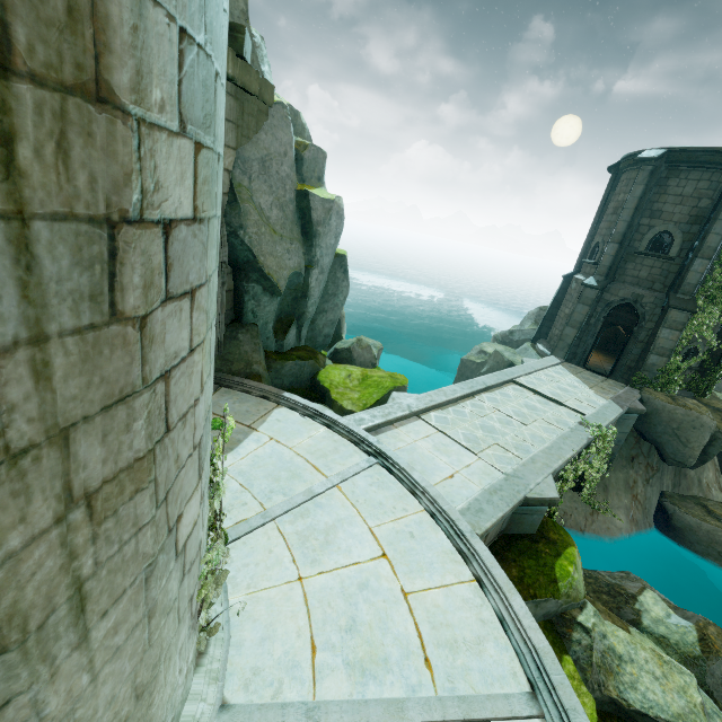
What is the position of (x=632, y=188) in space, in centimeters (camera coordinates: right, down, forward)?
(1219, -773, 1622)

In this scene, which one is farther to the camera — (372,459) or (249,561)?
(372,459)

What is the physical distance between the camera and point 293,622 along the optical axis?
4660 mm

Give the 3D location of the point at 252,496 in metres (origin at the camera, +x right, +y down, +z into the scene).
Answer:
(-1.94, 2.42, 6.43)

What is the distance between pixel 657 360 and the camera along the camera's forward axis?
16.0 meters

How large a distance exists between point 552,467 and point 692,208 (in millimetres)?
13956

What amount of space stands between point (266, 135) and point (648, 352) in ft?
57.1

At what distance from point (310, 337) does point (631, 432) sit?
583 inches

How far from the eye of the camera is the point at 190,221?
1863mm

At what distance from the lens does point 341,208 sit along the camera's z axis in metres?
12.1

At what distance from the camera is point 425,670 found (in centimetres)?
444

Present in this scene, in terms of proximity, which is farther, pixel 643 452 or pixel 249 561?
pixel 643 452

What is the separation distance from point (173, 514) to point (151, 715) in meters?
1.70

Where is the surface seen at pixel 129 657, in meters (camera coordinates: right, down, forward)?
(-1.40, 1.79, 2.19)

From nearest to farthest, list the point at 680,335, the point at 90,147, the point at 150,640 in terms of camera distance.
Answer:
the point at 90,147 < the point at 150,640 < the point at 680,335

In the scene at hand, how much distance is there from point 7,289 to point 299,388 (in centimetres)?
1088

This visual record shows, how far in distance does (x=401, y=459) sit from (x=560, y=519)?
10657 millimetres

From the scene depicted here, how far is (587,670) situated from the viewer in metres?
6.72

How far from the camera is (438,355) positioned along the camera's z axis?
42.9 m

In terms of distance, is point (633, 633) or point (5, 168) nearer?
point (5, 168)

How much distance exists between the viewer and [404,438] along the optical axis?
928cm

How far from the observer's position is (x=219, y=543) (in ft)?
12.3

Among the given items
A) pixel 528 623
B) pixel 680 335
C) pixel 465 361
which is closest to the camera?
pixel 528 623
